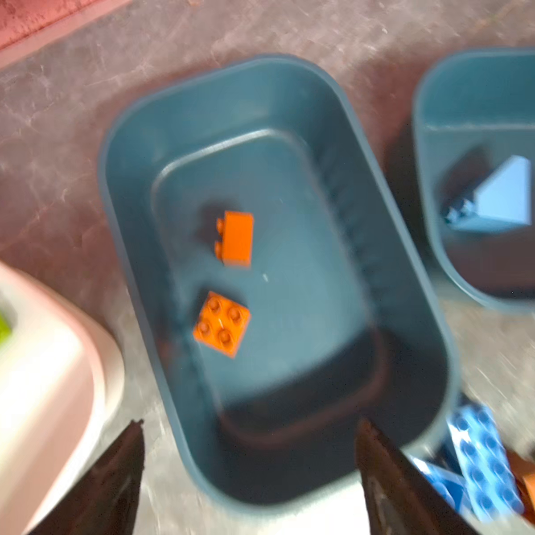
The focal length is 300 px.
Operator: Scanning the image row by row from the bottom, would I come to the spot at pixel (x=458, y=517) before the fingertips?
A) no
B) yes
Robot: B
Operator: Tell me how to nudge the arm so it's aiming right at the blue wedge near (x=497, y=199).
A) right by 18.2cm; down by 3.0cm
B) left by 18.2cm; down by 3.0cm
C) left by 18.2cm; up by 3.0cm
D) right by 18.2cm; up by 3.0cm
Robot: D
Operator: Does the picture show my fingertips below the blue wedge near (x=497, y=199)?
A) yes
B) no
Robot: A
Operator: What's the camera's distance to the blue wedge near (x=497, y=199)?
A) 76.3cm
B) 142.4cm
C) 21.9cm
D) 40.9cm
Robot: C
